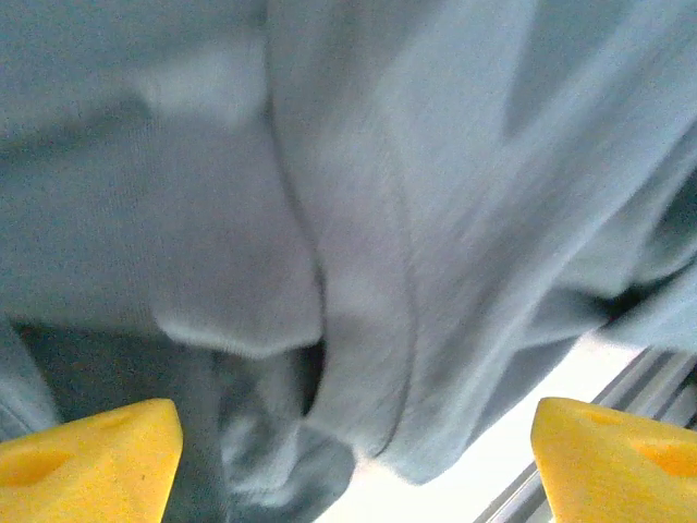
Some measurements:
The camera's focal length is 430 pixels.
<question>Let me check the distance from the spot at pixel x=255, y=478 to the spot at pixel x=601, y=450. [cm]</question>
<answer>roughly 9.4 centimeters</answer>
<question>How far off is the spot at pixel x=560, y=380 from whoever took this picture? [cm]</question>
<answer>Depth: 22.7 centimeters.</answer>
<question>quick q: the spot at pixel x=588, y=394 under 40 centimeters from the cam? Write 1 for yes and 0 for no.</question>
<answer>1</answer>
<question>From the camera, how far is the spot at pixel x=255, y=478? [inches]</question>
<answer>The depth is 4.9 inches.</answer>
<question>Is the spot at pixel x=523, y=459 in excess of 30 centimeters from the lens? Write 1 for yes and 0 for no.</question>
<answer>0</answer>
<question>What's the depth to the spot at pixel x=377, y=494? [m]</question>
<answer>0.161 meters from the camera.</answer>
